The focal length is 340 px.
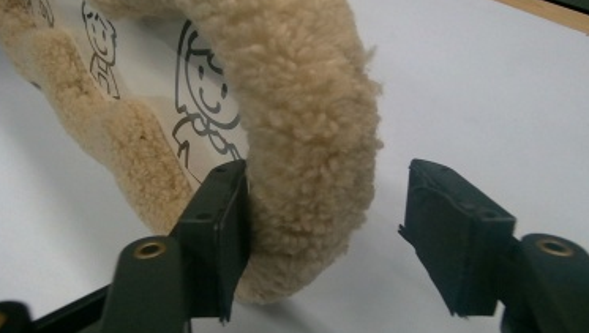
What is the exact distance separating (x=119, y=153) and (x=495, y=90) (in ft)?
0.816

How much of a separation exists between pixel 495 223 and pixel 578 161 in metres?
0.195

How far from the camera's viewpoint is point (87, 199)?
0.561 ft

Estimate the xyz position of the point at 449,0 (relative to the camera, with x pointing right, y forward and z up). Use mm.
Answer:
(154, 336, 165)

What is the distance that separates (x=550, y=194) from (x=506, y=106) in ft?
0.246

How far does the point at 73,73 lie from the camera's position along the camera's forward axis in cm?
17.5

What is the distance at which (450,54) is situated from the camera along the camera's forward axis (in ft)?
0.900

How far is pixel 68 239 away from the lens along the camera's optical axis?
0.517 ft

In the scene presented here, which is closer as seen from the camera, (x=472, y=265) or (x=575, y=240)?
(x=472, y=265)

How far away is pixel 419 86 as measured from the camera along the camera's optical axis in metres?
0.245

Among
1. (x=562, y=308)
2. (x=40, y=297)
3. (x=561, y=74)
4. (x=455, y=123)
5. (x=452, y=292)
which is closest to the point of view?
(x=562, y=308)

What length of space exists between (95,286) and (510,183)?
21.7 cm

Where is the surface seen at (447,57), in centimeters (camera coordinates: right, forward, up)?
(12.2, 27.1, 8.7)

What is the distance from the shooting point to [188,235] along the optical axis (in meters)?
0.069

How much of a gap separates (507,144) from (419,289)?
0.399ft

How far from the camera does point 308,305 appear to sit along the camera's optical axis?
14.4 cm

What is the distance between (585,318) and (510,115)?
0.216 metres

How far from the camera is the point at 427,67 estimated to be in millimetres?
260

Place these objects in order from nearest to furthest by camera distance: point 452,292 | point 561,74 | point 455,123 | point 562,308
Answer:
1. point 562,308
2. point 452,292
3. point 455,123
4. point 561,74

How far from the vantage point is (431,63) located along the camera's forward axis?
26.4cm

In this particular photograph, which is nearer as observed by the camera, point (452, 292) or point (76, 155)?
point (452, 292)

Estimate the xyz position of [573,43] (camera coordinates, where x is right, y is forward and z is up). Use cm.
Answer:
(25.0, 30.2, 11.0)

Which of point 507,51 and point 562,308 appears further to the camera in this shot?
point 507,51
